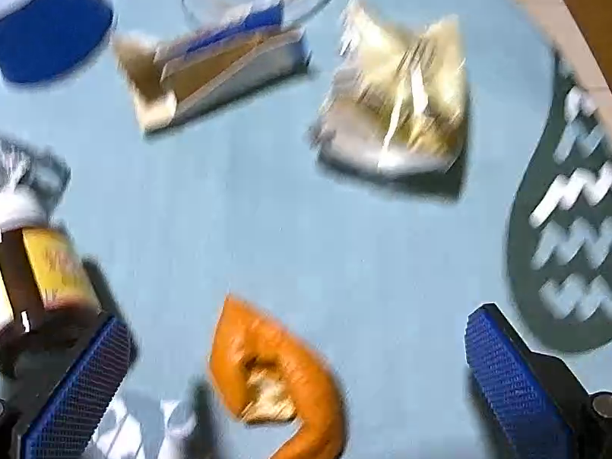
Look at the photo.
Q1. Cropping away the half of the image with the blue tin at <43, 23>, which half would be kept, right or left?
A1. right

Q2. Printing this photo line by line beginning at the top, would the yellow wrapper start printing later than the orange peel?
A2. no

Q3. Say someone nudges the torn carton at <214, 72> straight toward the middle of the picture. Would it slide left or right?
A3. right

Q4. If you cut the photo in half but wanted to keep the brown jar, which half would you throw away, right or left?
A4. right

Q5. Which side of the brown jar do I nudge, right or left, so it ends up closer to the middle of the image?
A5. left

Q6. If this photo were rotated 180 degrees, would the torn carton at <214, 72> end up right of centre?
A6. yes

